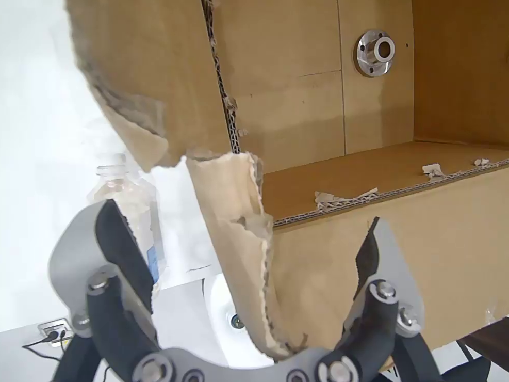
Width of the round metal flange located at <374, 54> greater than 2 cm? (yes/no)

Yes.

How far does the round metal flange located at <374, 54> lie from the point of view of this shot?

29.9 cm.

